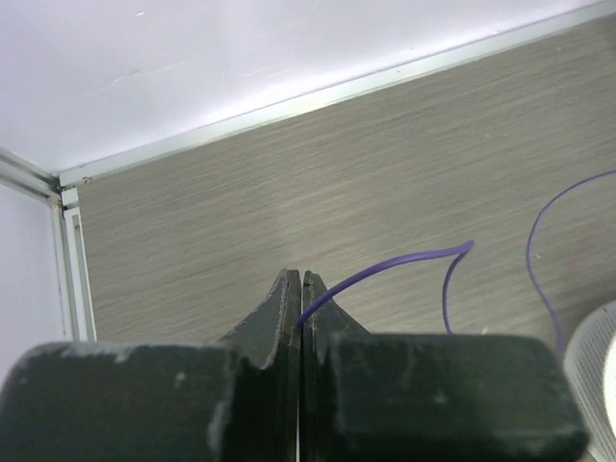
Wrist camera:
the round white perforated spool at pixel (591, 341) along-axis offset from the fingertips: 0.081 m
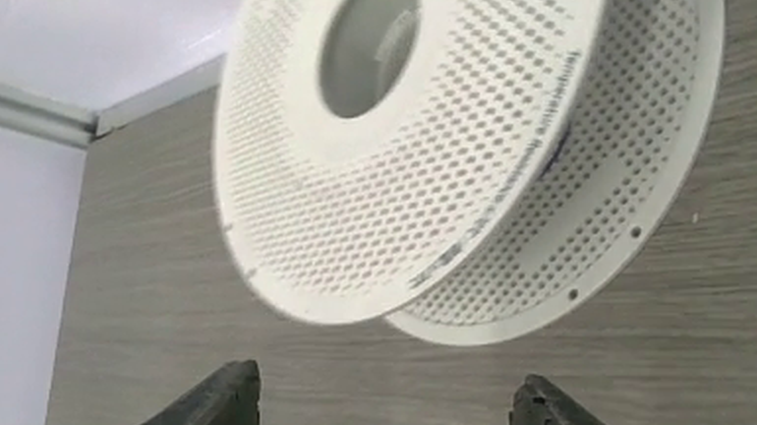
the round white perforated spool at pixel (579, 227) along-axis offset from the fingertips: 0.107 m
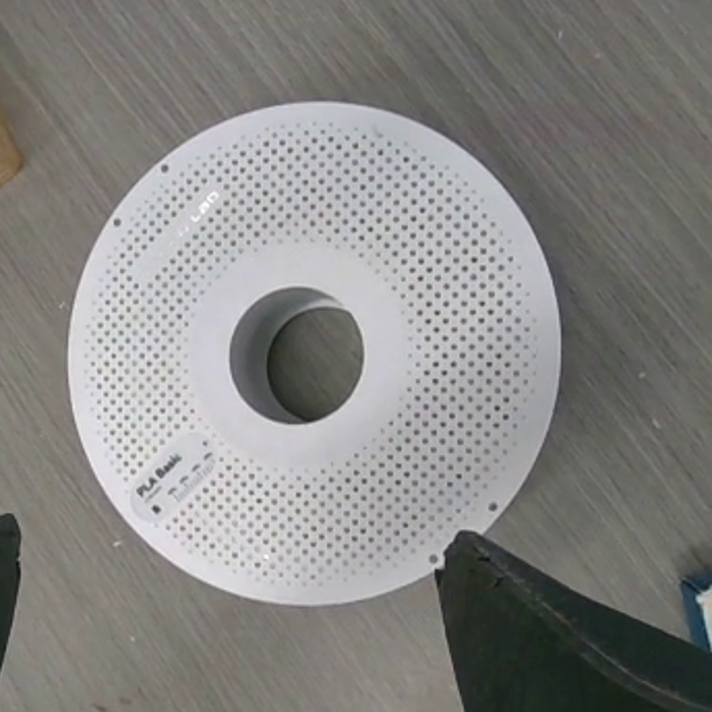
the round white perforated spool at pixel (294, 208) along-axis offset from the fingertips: 0.195 m
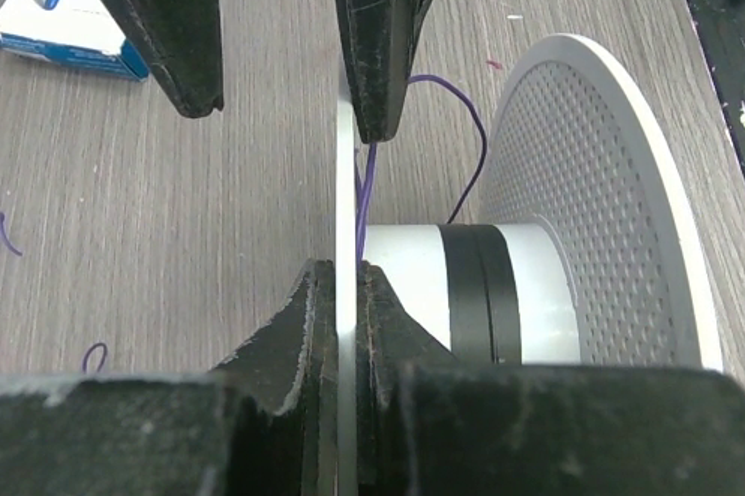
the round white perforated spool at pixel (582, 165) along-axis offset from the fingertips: 0.021 m
